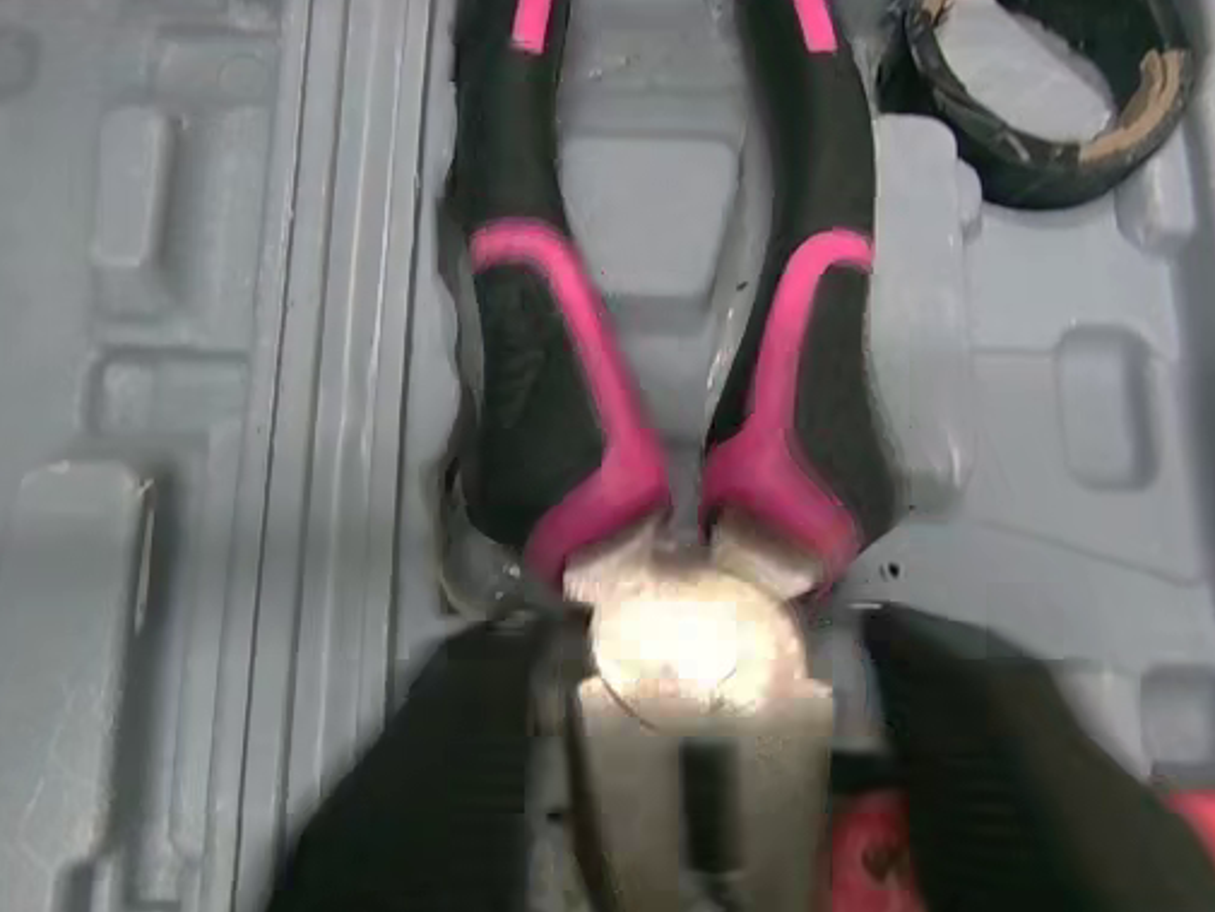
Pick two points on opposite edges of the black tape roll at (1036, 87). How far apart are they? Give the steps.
Real span ≈ 4.4 cm
Edge pixels: (881, 87), (1192, 87)
Span in pixels = 1192 − 881 = 311 px
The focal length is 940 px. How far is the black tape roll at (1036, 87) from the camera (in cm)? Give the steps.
Distance from the camera = focal length × real span ÷ span in pixels = 940 × 4.4 ÷ 311 = 13.3 cm
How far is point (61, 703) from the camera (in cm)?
11.4
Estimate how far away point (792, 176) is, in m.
0.115
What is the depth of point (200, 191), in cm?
14.2
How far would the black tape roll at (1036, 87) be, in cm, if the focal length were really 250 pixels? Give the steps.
Distance from the camera = focal length × real span ÷ span in pixels = 250 × 4.4 ÷ 311 = 3.5 cm
